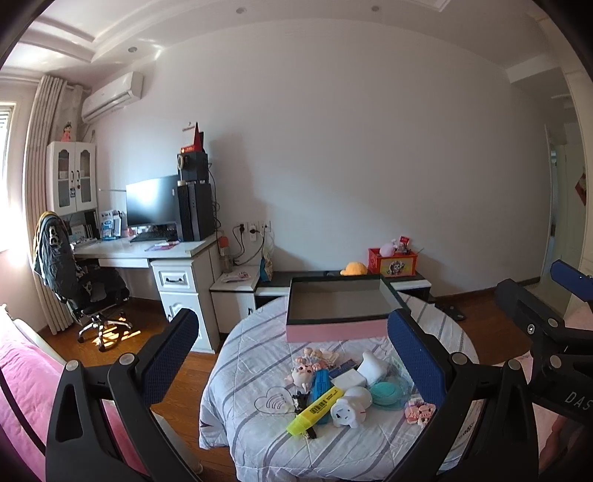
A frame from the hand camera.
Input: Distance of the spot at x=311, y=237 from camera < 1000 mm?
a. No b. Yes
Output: a. No
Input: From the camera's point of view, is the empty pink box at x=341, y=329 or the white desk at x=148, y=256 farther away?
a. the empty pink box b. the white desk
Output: b. the white desk
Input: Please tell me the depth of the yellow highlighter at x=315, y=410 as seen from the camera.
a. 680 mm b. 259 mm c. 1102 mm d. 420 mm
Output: b. 259 mm
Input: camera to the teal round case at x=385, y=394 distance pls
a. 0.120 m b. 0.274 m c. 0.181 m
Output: b. 0.274 m
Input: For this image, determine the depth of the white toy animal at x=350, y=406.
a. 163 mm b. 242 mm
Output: b. 242 mm
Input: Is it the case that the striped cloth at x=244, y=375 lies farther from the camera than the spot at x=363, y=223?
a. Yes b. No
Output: b. No
